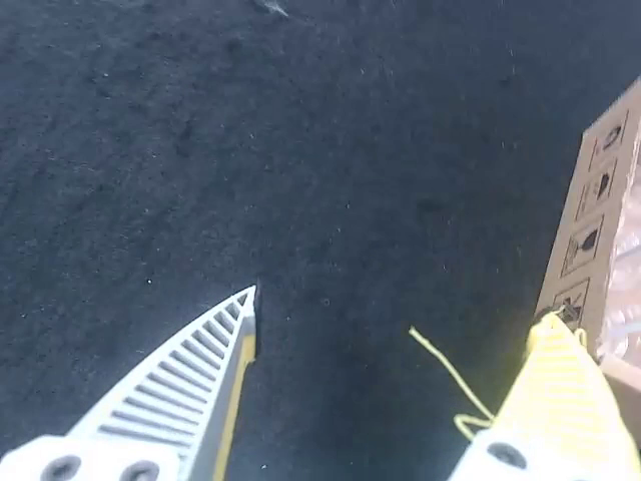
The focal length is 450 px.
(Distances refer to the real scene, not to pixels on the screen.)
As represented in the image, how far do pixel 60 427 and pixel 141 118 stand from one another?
0.452 ft

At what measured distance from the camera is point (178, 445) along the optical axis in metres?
0.081

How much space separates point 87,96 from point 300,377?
0.547ft

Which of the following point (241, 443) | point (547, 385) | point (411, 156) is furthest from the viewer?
point (411, 156)

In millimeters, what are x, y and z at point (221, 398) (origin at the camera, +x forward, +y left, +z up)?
(97, 19, -35)

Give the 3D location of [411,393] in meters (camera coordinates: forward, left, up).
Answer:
(0.186, -0.041, -0.065)

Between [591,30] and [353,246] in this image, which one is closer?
[353,246]

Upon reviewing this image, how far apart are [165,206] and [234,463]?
11.0cm

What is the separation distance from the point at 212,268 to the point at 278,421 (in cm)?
6.8

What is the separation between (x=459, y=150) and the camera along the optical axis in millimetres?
240

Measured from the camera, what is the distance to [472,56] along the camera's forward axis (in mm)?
272

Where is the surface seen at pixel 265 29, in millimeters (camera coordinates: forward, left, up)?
(256, 24, 114)

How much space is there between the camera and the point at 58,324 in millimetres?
180

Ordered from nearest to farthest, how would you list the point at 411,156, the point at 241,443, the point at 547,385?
the point at 547,385 → the point at 241,443 → the point at 411,156

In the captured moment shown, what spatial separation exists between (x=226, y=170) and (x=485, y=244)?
12.8 cm

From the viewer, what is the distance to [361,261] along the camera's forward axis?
8.16 inches

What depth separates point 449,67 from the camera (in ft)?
0.871

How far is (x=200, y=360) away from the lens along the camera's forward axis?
10.3 cm

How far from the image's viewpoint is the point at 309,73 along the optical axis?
0.813ft

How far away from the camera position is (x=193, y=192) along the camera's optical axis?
210mm

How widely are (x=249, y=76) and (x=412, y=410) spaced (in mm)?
179

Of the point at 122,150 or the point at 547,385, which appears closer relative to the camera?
the point at 547,385
